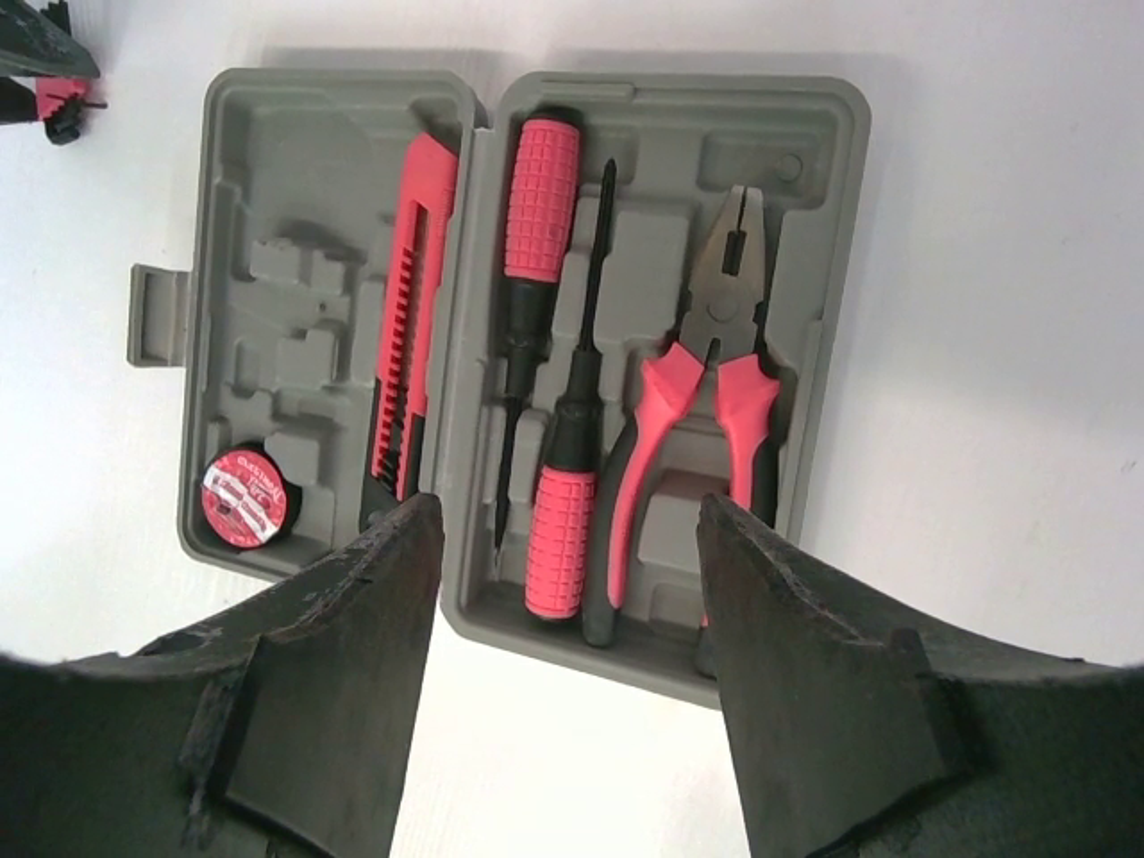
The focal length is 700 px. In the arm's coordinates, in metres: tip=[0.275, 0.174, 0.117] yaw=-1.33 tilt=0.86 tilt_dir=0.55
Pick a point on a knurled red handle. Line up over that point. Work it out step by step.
Knurled red handle: pixel (562, 510)
Spot straight below the gripper: (658, 458)
Offset right in the image ≈ -0.034 m
Offset up in the image ≈ -0.020 m
Image right, in the arm's axes = (cos(yaw), sin(yaw)) = (cos(-1.33), sin(-1.33)) = (0.238, -0.971)
Image up, in the arm's axes = (-sin(yaw), cos(yaw)) = (0.971, 0.238)
Move = offset right × image right + offset up × image up = -0.034 × (0.238, -0.971) + (-0.020) × (0.971, 0.238) = (-0.028, 0.028) m
Target = tip + move = (0.275, 0.174) + (-0.028, 0.028) = (0.247, 0.202) m
Distance to move = √((-0.028)² + 0.028²) = 0.040 m
Lined up before the move (within 0.02 m)? 0.040 ≥ 0.02, so no
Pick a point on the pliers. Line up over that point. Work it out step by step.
Pliers: pixel (721, 320)
Spot straight below the gripper: (658, 458)
Offset right in the image ≈ 0.019 m
Offset up in the image ≈ 0.045 m
Image right, in the arm's axes = (cos(yaw), sin(yaw)) = (cos(-1.33), sin(-1.33)) = (0.238, -0.971)
Image up, in the arm's axes = (-sin(yaw), cos(yaw)) = (0.971, 0.238)
Move = offset right × image right + offset up × image up = 0.019 × (0.238, -0.971) + 0.045 × (0.971, 0.238) = (0.048, -0.008) m
Target = tip + move = (0.275, 0.174) + (0.048, -0.008) = (0.323, 0.166) m
Distance to move = √(0.048² + (-0.008)²) = 0.049 m
Lined up before the move (within 0.02 m)? 0.049 ≥ 0.02, so no
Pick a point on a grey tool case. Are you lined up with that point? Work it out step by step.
Grey tool case: pixel (272, 322)
Spot straight below the gripper: (658, 458)
Offset right in the image ≈ -0.168 m
Offset up in the image ≈ 0.049 m
Image right, in the arm's axes = (cos(yaw), sin(yaw)) = (cos(-1.33), sin(-1.33)) = (0.238, -0.971)
Image up, in the arm's axes = (-sin(yaw), cos(yaw)) = (0.971, 0.238)
Move = offset right × image right + offset up × image up = -0.168 × (0.238, -0.971) + 0.049 × (0.971, 0.238) = (0.008, 0.175) m
Target = tip + move = (0.275, 0.174) + (0.008, 0.175) = (0.283, 0.349) m
Distance to move = √(0.008² + 0.175²) = 0.175 m
Lined up (within 0.02 m)? 0.175 ≥ 0.02, so no
